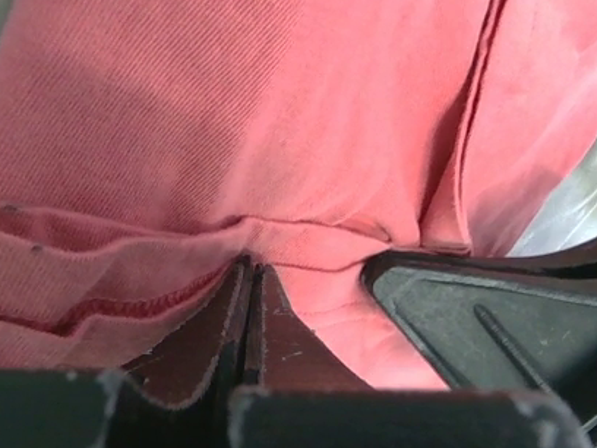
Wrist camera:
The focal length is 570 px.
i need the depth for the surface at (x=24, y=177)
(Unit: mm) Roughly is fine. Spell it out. ninety millimetres
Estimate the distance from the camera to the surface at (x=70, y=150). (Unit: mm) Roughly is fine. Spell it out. ninety-two millimetres
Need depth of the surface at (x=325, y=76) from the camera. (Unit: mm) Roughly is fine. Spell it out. one hundred twenty millimetres
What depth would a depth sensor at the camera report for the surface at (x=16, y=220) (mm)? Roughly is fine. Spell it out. ninety-two millimetres
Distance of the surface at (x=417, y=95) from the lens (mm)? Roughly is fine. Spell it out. one hundred fifty-nine millimetres
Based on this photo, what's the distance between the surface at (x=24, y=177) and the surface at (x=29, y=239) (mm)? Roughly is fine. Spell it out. eleven millimetres
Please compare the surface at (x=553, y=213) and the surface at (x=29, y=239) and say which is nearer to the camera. the surface at (x=29, y=239)
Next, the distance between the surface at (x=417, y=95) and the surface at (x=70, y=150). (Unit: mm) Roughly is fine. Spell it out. one hundred millimetres
